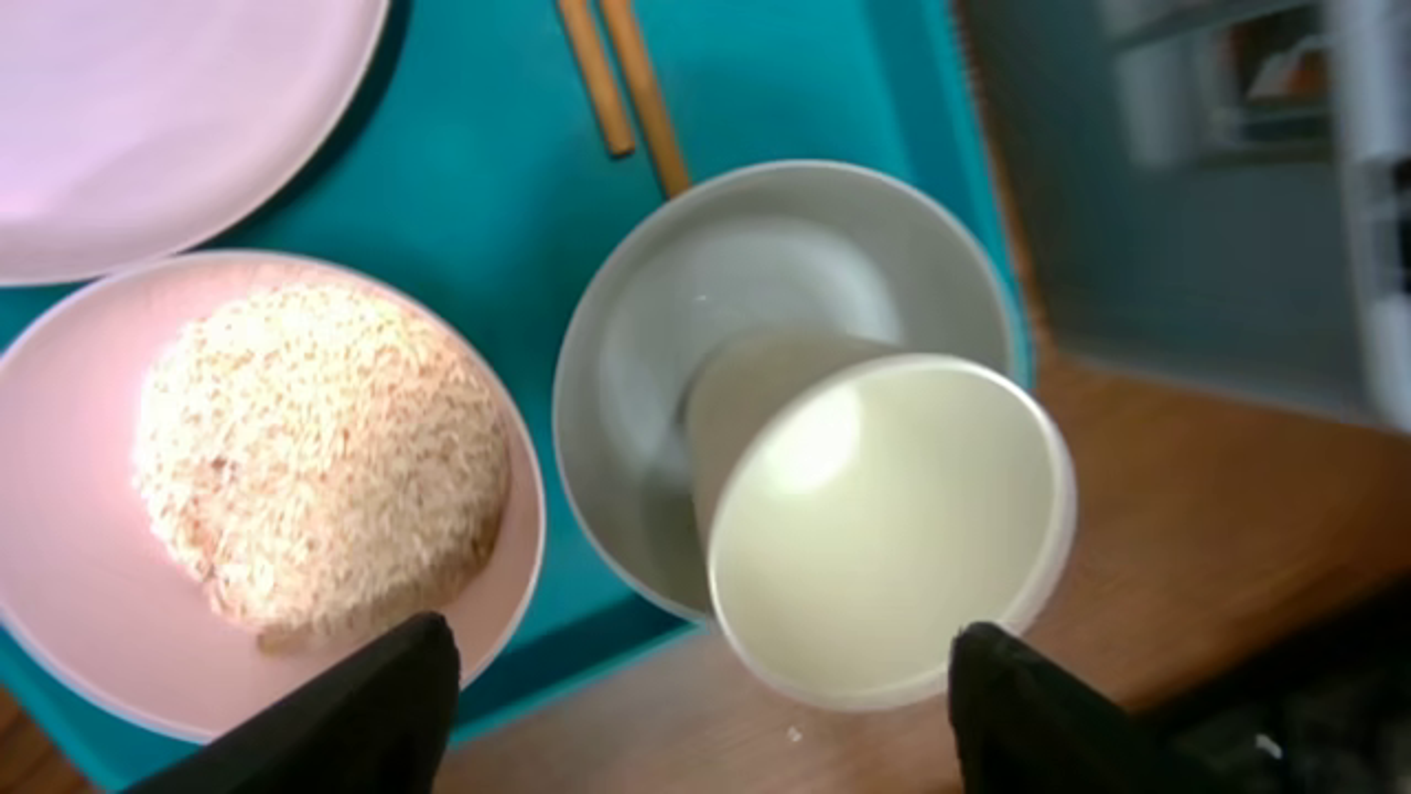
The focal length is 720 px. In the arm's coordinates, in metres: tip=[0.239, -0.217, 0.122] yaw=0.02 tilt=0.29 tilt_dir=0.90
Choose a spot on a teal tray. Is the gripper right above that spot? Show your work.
Teal tray: pixel (464, 195)
Where the gripper would land: (630, 426)
Gap right in the image ≈ -0.043 m
Gap up in the image ≈ 0.063 m
Image right, in the arm's axes = (cos(yaw), sin(yaw)) = (cos(0.02), sin(0.02)) = (1.000, 0.020)
Image up, in the arm's axes = (-sin(yaw), cos(yaw)) = (-0.020, 1.000)
Move = gap right × image right + gap up × image up = -0.043 × (1.000, 0.020) + 0.063 × (-0.020, 1.000) = (-0.044, 0.062) m
New position = tip + move = (0.239, -0.217) + (-0.044, 0.062) = (0.195, -0.155) m
Length of the move = √((-0.044)² + 0.062²) = 0.076 m
Lined up (within 0.02 m)? 0.076 ≥ 0.02, so no
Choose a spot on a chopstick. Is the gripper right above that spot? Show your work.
Chopstick: pixel (585, 40)
Where the gripper would land: (630, 426)
Gap right in the image ≈ -0.009 m
Gap up in the image ≈ 0.102 m
Image right, in the arm's axes = (cos(yaw), sin(yaw)) = (cos(0.02), sin(0.02)) = (1.000, 0.020)
Image up, in the arm's axes = (-sin(yaw), cos(yaw)) = (-0.020, 1.000)
Move = gap right × image right + gap up × image up = -0.009 × (1.000, 0.020) + 0.102 × (-0.020, 1.000) = (-0.011, 0.102) m
New position = tip + move = (0.239, -0.217) + (-0.011, 0.102) = (0.228, -0.115) m
Length of the move = √((-0.011)² + 0.102²) = 0.103 m
Lined up (within 0.02 m)? 0.103 ≥ 0.02, so no
